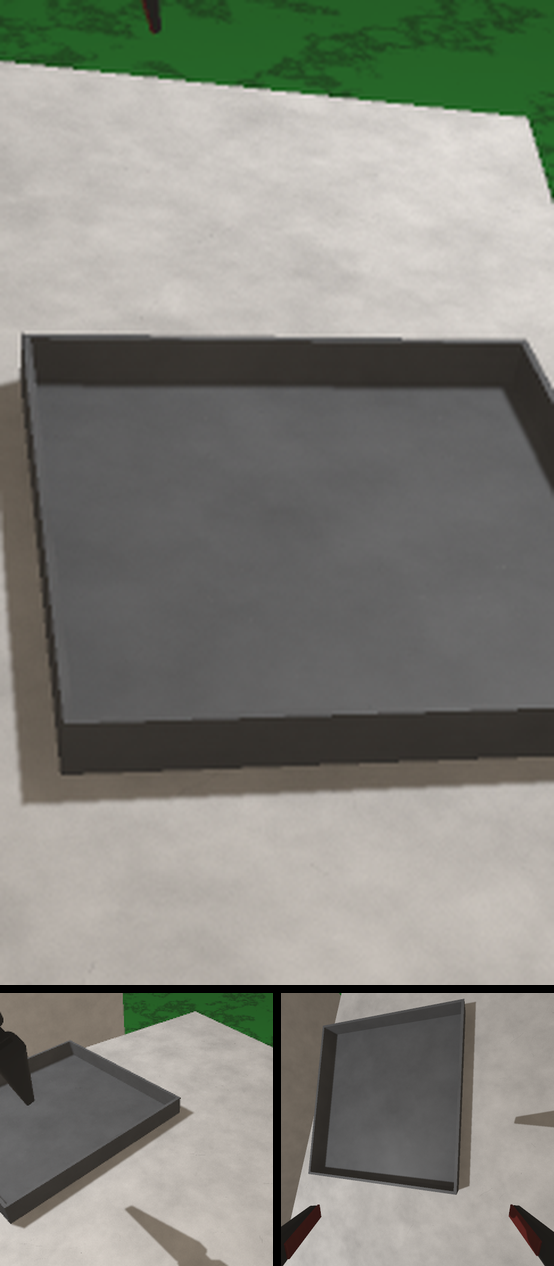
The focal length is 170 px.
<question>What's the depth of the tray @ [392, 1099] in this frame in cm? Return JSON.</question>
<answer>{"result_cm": 32.7}</answer>
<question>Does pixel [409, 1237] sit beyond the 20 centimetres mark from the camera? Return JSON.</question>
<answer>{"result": true}</answer>
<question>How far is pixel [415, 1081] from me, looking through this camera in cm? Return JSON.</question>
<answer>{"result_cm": 31.4}</answer>
